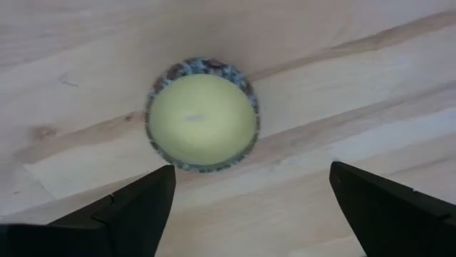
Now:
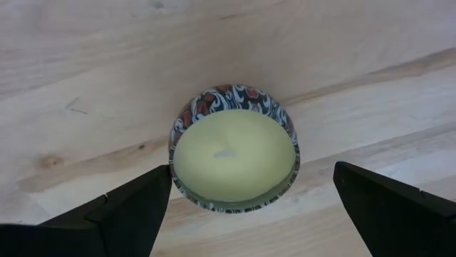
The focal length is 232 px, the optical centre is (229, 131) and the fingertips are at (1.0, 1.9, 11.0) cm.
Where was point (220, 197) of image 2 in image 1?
[194, 159]
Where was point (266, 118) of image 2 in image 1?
[225, 81]
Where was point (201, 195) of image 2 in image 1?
[178, 158]
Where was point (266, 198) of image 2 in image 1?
[235, 158]
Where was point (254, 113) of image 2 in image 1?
[215, 77]
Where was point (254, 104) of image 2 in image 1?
[216, 70]
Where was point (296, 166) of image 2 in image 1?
[257, 126]
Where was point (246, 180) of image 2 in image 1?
[217, 143]
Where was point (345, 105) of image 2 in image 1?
[309, 78]
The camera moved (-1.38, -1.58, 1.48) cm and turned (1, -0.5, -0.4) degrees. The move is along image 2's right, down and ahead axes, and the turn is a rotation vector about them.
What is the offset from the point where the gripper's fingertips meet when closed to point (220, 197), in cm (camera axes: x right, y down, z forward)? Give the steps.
Match in image 1: (194, 159)
Lens distortion: small
Corrected for the turn = (194, 159) rotated by (-1, 0.5, 0.4) degrees = (196, 163)
Parallax in y = 163 - 197 = -34 px
Pixels from centre = 163 - 131 = 32 px
Depth = (focal length · move down - pixels from centre · move ahead) / parallax = (232 · (-1.58) - 32 · 1.48) / (-34) = (-366.56 - 47.36) / (-34) = -413.92 / (-34) = 12.2 cm
Right of the camera = (x - centre x) · depth / focal length = (220 - 229) · 12.2 / 232 = -0.5 cm
Down from the camera = (y - centre y) · depth / focal length = (197 - 131) · 12.2 / 232 = 3.5 cm
Offset = (right, down, depth) - fingertips = (-0.5, 3.5, 12.2) - (1.0, 1.9, 11.0) = (-1.5, 1.6, 1.2) cm
If I closed now, would that point be between the fingertips? no
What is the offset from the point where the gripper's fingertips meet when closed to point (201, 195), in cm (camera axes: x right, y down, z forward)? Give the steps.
Match in image 1: (178, 158)
Lens distortion: small
Corrected for the turn = (178, 158) rotated by (-1, 0.5, 0.4) degrees = (180, 162)
Parallax in y = 162 - 195 = -33 px
Pixels from centre = 162 - 131 = 31 px
Depth = (focal length · move down - pixels from centre · move ahead) / parallax = (232 · (-1.58) - 31 · 1.48) / (-33) = (-366.56 - 45.88) / (-33) = -412.44 / (-33) = 12.5 cm
Right of the camera = (x - centre x) · depth / focal length = (201 - 229) · 12.5 / 232 = -1.5 cm
Down from the camera = (y - centre y) · depth / focal length = (195 - 131) · 12.5 / 232 = 3.4 cm
Offset = (right, down, depth) - fingertips = (-1.5, 3.4, 12.5) - (1.0, 1.9, 11.0) = (-2.5, 1.5, 1.5) cm
If I closed now, would that point be between the fingertips? no
